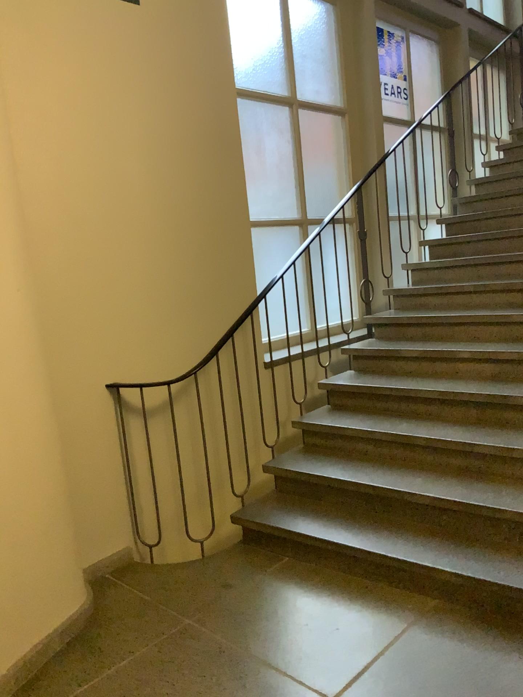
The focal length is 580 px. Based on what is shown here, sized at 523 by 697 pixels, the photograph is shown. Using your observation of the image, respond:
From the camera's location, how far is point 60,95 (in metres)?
2.66

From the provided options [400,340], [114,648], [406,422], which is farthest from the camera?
[400,340]

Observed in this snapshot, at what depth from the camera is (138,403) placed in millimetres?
2977

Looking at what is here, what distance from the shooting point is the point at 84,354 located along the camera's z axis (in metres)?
2.76

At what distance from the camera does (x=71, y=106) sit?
8.85 feet

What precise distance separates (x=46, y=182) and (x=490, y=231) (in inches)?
121

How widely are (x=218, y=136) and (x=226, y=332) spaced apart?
121 centimetres

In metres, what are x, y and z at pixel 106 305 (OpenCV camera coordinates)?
(-0.76, -0.18, 2.84)

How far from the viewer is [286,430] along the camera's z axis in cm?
372

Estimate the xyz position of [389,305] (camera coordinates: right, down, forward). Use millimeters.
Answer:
(948, -263, 4254)

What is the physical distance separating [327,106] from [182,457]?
116 inches

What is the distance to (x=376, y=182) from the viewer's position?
15.0ft

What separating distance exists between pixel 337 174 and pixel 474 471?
2799mm

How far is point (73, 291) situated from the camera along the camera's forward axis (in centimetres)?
271

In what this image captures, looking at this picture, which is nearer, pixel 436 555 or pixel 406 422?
pixel 436 555

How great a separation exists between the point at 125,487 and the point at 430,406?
1.67 meters

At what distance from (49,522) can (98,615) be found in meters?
0.49

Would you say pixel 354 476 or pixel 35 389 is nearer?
pixel 35 389

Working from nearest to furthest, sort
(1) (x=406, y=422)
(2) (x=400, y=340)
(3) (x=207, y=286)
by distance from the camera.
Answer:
1. (1) (x=406, y=422)
2. (3) (x=207, y=286)
3. (2) (x=400, y=340)

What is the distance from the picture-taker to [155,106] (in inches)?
120

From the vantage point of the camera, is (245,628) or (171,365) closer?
(245,628)

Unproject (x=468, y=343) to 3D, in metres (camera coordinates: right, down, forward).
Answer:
(1.28, 0.01, 3.58)

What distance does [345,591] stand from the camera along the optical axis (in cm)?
244
